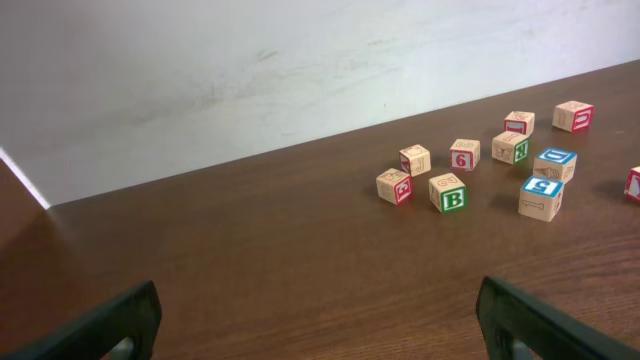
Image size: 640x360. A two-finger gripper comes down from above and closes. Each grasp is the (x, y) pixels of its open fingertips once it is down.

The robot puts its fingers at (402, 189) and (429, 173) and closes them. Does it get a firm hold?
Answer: No

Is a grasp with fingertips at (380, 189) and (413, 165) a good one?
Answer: No

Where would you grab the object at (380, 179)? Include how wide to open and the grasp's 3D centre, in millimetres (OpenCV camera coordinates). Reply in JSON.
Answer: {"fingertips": [[377, 207], [421, 182]], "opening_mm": 72, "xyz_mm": [99, 17, 405]}

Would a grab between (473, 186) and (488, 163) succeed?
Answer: No

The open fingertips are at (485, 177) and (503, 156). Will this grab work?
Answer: No

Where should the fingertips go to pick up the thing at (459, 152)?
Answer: [[446, 158], [486, 163]]

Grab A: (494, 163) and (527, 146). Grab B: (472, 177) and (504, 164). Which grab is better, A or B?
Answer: A

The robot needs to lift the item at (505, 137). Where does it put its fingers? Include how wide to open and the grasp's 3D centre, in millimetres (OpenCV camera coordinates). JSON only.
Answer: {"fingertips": [[489, 146], [533, 161]], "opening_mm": 64, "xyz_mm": [249, -35, 424]}

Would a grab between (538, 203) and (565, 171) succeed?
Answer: No

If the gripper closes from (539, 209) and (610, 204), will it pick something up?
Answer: No

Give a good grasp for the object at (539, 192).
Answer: [[508, 193], [581, 210]]

